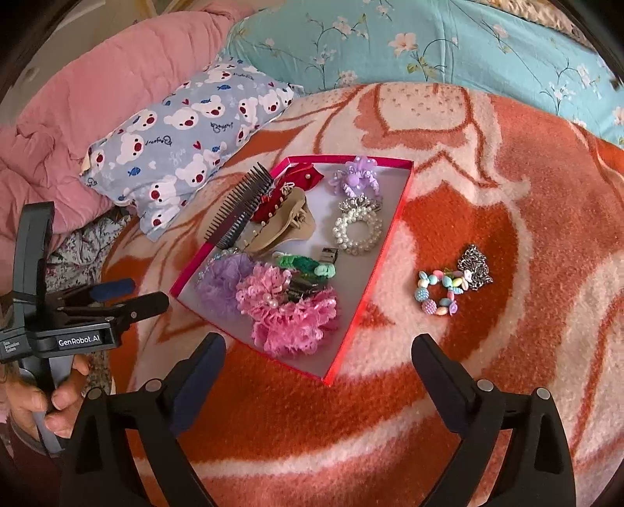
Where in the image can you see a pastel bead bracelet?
(439, 291)

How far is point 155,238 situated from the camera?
395 mm

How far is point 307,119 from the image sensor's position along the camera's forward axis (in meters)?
0.478

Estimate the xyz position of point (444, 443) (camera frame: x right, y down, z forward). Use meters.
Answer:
(0.089, 0.123, 0.116)

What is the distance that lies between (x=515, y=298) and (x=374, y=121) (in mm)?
402

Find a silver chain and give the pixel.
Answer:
(474, 265)

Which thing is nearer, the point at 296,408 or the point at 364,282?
the point at 296,408

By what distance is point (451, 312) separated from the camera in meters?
0.185

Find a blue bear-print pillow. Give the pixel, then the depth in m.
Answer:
(183, 137), 0.382 m

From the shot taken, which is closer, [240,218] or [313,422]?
[313,422]

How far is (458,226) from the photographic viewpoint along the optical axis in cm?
24.0

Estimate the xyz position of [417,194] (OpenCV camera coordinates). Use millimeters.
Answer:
(129, -92, 277)

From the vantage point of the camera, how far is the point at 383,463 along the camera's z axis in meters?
0.122

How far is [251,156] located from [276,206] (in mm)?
276

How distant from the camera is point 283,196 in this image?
1.032 feet

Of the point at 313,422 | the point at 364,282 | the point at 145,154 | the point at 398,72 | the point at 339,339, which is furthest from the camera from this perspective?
the point at 398,72

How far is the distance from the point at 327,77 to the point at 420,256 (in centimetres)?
53.8

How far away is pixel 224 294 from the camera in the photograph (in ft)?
0.730

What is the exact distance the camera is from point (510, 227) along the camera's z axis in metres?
0.214

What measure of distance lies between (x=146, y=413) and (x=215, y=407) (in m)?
0.152
